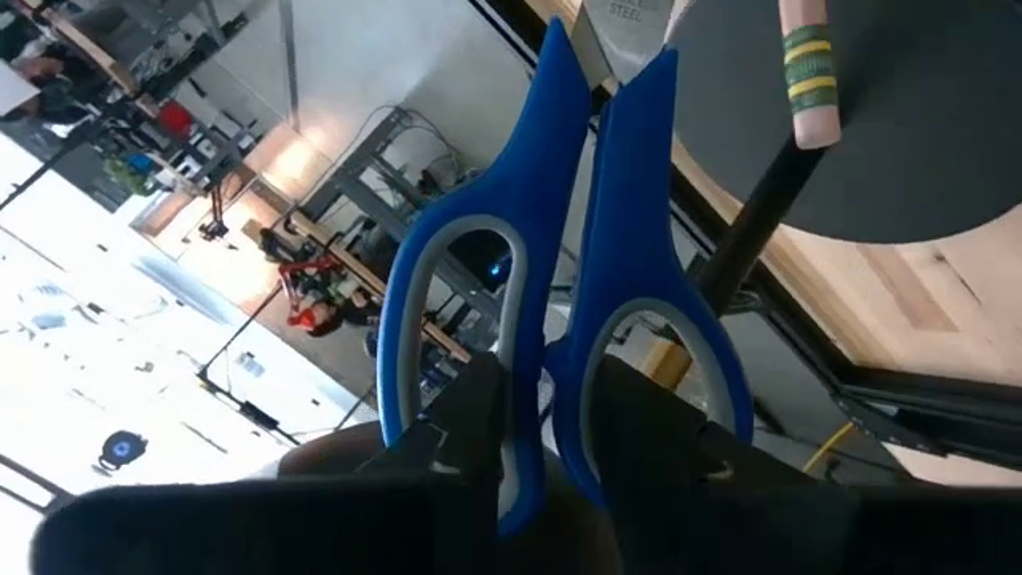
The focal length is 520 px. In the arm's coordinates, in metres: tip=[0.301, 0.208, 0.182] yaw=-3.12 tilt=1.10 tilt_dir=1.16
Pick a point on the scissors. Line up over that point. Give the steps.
Scissors: pixel (513, 202)
Where the gripper would land: (562, 382)
Gap right in the picture ≈ -0.031 m
Gap up in the picture ≈ 0.012 m
Picture right, in the arm's axes = (cos(yaw), sin(yaw)) = (cos(-3.12), sin(-3.12)) = (-1.000, -0.022)
Picture up, in the arm's axes = (-sin(yaw), cos(yaw)) = (0.022, -1.000)
Move = gap right × picture right + gap up × picture up = -0.031 × (-1.000, -0.022) + 0.012 × (0.022, -1.000) = (0.031, -0.011) m
Goal = tip + move = (0.301, 0.208) + (0.031, -0.011) = (0.332, 0.197) m
Length of the move = √(0.031² + (-0.011)²) = 0.033 m
Lined up before the move (within 0.02 m)? 0.033 ≥ 0.02, so no
